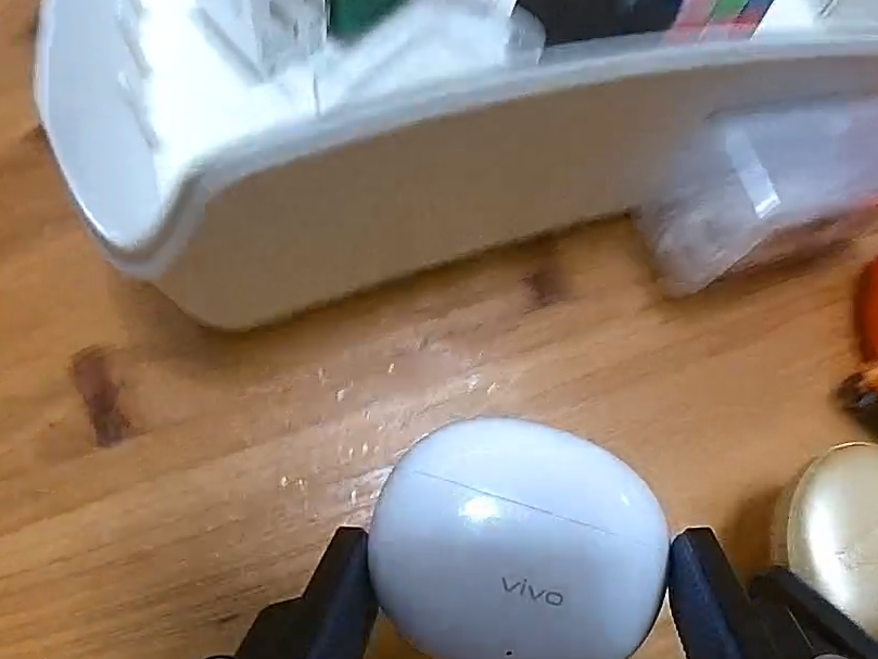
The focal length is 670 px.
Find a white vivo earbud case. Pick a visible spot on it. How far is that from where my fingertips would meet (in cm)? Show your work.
Where the fingertips would meet: at (519, 547), depth ≈ 13.1 cm
White vivo earbud case: at (514, 546), depth ≈ 10.0 cm
Forward = object depth − fingertip depth = 10.0 − 13.1 = -3.1 cm
Right of the fingertips ≈ -0.1 cm
Down from the fingertips ≈ -0.8 cm
Straight-line distance = √(forward² + right² + down²) = √((-3.1)² + (-0.1)² + (-0.8)²) = 3.2 cm
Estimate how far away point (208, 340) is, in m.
0.175
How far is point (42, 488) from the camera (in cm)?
15.3
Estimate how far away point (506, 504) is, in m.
0.102
